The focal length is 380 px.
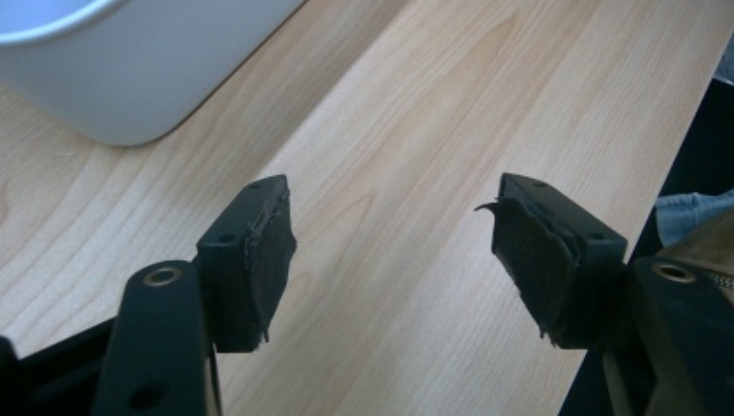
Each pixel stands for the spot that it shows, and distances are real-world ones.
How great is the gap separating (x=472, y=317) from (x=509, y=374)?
2.9 centimetres

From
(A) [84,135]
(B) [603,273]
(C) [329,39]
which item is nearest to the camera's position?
(B) [603,273]

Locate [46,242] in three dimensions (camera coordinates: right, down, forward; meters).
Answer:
(-0.139, 0.015, 0.163)

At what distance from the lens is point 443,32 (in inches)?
8.59

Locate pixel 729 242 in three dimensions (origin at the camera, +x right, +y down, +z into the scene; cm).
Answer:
(23.0, 2.2, 23.9)

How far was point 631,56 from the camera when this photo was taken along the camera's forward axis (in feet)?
0.753

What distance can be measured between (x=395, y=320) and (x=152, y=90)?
13.9 centimetres

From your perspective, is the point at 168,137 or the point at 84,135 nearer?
the point at 84,135

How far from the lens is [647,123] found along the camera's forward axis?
8.53 inches

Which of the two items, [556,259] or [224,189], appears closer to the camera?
[556,259]

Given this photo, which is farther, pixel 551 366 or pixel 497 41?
pixel 497 41

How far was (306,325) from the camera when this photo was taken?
165mm

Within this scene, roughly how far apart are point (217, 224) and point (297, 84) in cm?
13.5

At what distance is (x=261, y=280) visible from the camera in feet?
0.267

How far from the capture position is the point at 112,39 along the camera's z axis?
0.117 m

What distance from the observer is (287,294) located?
0.168m

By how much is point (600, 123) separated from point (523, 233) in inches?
6.36

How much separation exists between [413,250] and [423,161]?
0.046m

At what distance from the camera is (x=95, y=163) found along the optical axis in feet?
0.573

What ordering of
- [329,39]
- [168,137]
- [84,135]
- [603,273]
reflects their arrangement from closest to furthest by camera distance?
[603,273] < [84,135] < [168,137] < [329,39]

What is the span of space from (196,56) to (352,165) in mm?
82

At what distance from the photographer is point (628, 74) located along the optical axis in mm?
225

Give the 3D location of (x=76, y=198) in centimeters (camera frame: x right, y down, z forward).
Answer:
(-13.1, -0.4, 16.9)
